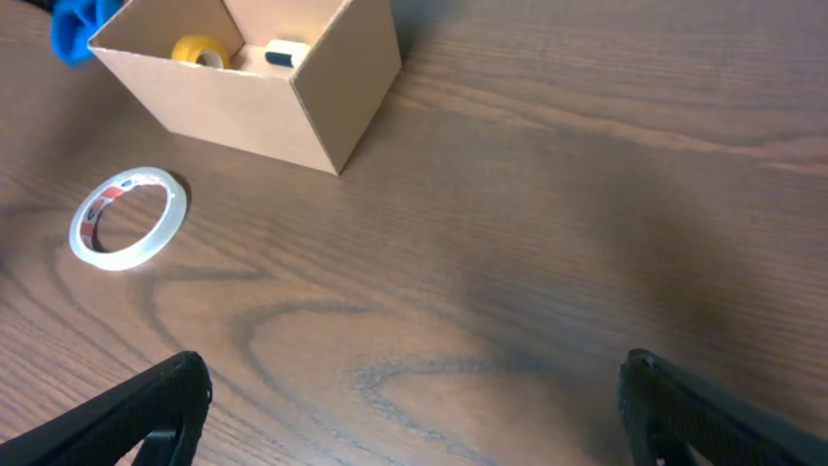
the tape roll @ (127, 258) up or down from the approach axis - Down.
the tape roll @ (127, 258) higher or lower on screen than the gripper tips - Higher.
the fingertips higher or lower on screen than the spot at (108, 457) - Higher.
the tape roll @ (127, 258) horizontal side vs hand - Left.
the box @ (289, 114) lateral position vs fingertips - 8.5 cm left.
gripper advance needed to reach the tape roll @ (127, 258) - 21.4 cm.
